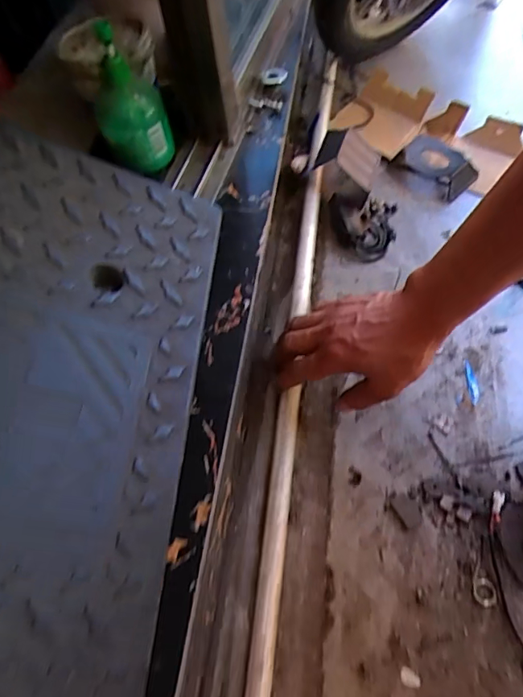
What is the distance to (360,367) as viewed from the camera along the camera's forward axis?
1.458 feet

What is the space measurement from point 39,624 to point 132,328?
24.4 centimetres

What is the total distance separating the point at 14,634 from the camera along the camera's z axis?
319 mm

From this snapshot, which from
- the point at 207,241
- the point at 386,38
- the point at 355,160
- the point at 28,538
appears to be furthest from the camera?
the point at 386,38

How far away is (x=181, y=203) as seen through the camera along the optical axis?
0.554 meters

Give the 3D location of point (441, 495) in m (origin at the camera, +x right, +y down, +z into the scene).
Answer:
(0.174, 0.142, 0.468)

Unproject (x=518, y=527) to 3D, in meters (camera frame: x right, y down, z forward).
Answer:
(0.237, 0.165, 0.448)

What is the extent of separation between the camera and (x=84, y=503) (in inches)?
14.89

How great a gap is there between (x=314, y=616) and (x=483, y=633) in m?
0.142

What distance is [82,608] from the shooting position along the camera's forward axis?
1.125 feet

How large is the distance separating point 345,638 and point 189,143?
0.620m

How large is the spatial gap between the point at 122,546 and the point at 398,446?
28.3 centimetres

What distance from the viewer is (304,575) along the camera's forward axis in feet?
1.462

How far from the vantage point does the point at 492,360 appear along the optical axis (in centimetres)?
54.5

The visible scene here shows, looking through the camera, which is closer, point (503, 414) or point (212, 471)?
point (212, 471)

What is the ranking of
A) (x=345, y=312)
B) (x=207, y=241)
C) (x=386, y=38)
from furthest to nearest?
(x=386, y=38) → (x=207, y=241) → (x=345, y=312)

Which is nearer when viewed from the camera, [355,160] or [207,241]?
[207,241]

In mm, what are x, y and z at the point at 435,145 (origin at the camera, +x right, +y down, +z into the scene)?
(249, -290, 693)

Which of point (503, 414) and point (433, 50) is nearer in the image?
point (503, 414)

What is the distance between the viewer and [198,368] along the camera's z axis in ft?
1.545

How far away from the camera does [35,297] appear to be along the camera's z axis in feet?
1.434

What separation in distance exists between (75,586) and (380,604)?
0.848ft

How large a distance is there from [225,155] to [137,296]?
0.290 metres
